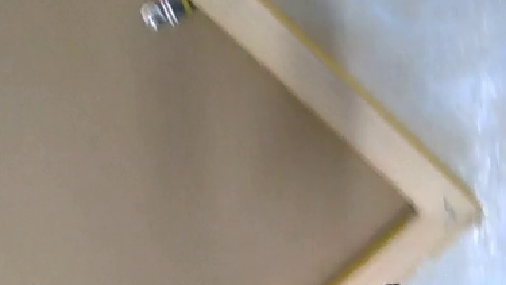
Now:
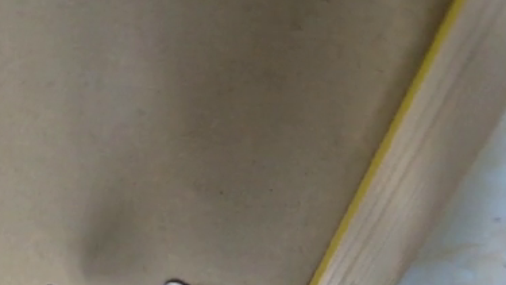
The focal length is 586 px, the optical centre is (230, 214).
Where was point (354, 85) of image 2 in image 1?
[331, 250]
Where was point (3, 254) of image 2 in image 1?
out of view
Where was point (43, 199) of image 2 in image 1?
out of view
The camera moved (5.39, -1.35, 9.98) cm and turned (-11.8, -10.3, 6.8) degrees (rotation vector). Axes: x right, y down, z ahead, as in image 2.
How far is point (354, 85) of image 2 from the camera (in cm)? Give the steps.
In image 1: (331, 250)
Lens distortion: small
Without the rotation = (331, 250) rotated by (11.8, 10.3, -6.8) degrees = (443, 108)
Shift in x = 443 − 354 = 89 px
Pixels from centre = 443 − 230 = 213 px
Depth = (focal length × move right − pixels from centre × move ahead) ÷ shift = (586 × 5.39 − 213 × 9.98) ÷ 89 = (3158.54 − 2125.74) ÷ 89 = 1032.8 ÷ 89 = 11.6 cm
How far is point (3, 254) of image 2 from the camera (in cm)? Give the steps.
In image 1: out of view, so can't triangulate
Depth by eye ≈ 17.1 cm
